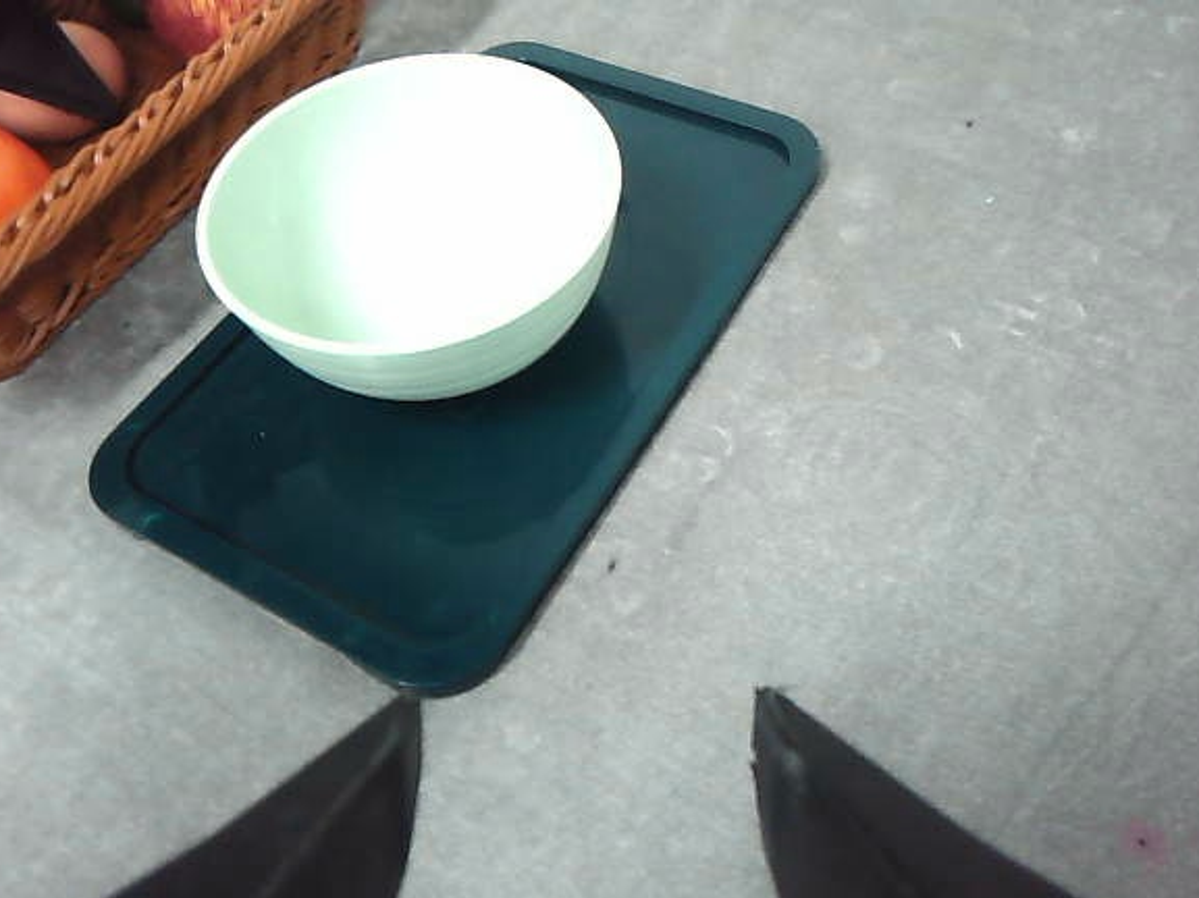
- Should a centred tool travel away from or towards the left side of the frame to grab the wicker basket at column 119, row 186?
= towards
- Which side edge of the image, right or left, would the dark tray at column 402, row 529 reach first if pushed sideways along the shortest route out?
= left
